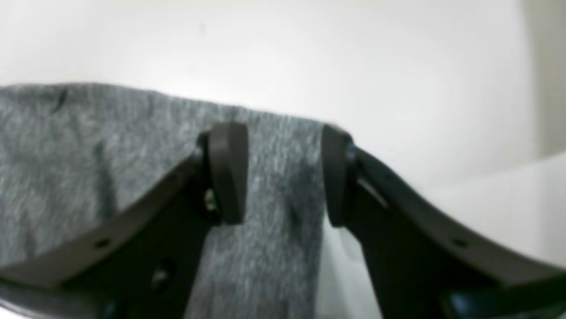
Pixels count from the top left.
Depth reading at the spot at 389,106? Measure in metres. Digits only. 0.160
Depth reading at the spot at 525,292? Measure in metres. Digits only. 0.040
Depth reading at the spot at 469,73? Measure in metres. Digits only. 0.154
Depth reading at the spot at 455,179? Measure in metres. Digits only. 0.144
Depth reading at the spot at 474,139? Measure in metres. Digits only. 0.146
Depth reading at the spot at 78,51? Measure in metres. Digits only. 0.217
